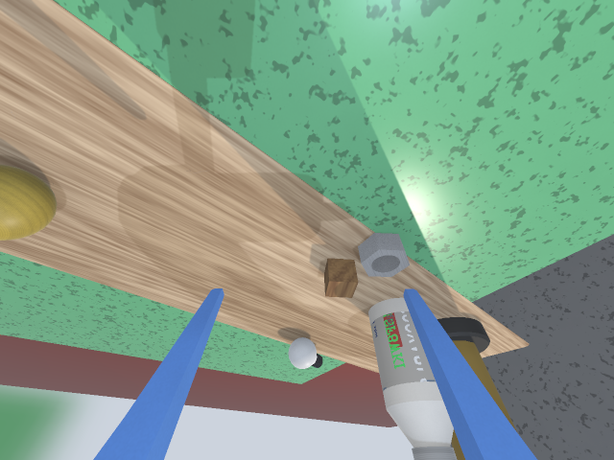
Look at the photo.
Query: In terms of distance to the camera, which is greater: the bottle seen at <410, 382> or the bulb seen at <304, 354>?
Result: bulb
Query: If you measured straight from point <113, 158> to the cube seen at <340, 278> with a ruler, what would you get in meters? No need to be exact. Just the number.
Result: 0.17
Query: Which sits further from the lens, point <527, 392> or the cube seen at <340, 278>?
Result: point <527, 392>
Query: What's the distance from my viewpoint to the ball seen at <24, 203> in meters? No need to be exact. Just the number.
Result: 0.13
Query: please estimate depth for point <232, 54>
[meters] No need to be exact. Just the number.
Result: 0.11
